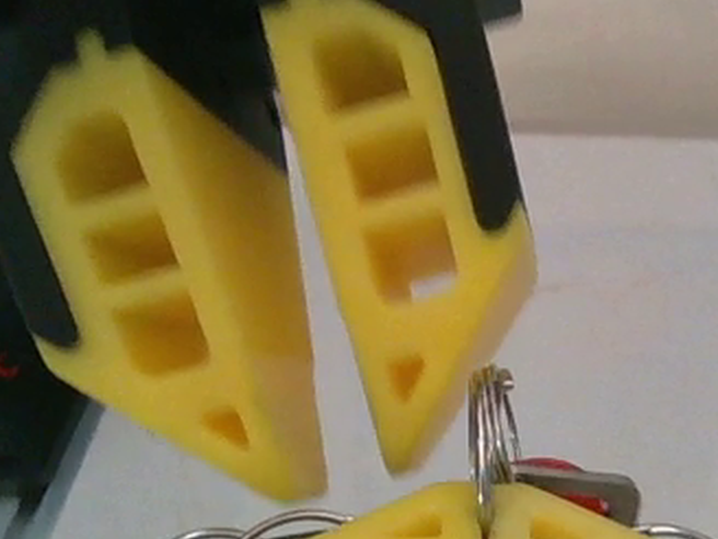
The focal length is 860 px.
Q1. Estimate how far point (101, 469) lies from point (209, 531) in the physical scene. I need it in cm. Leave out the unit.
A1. 6

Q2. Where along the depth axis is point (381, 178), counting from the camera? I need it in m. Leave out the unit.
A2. 0.11

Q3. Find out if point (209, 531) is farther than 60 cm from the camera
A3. No

